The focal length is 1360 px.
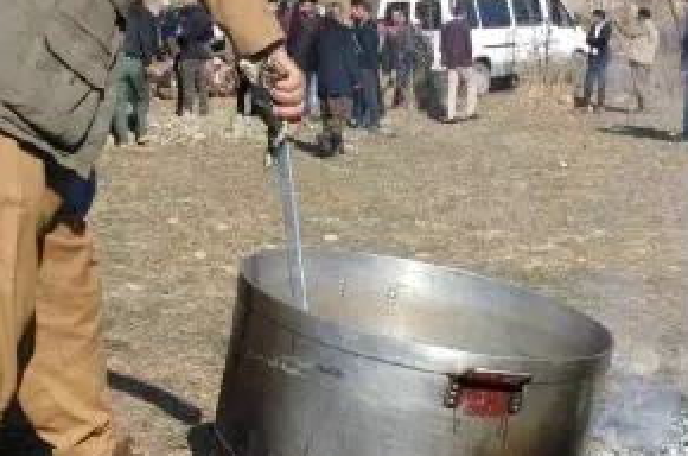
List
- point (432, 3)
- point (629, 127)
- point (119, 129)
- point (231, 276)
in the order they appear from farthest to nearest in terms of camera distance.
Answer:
1. point (432, 3)
2. point (629, 127)
3. point (119, 129)
4. point (231, 276)

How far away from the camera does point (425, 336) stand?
12.7 feet

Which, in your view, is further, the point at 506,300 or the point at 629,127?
the point at 629,127

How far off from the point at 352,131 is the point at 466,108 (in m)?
2.42

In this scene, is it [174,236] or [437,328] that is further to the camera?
[174,236]

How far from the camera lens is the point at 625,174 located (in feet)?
40.9

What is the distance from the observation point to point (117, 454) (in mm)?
3746

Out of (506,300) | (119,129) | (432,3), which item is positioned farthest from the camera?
(432,3)

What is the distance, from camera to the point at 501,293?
3807 millimetres

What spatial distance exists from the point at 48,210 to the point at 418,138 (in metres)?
12.7

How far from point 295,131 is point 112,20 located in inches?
505

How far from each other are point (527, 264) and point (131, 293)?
2.48 m

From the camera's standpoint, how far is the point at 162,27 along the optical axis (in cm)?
2069

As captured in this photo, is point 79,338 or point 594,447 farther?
point 594,447

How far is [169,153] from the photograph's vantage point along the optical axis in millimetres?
13417

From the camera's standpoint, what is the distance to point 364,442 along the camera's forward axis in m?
2.97

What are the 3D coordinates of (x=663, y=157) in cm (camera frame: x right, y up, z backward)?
(326, 71, -1385)

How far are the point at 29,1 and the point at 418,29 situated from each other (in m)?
17.4

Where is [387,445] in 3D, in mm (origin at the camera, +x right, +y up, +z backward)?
(96, -474, -2955)

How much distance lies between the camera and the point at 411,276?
3.86 metres

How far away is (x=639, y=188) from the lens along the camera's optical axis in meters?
11.5

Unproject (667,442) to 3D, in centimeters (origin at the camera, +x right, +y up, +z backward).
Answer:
(109, -72, -452)

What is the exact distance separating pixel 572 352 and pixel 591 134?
42.1ft
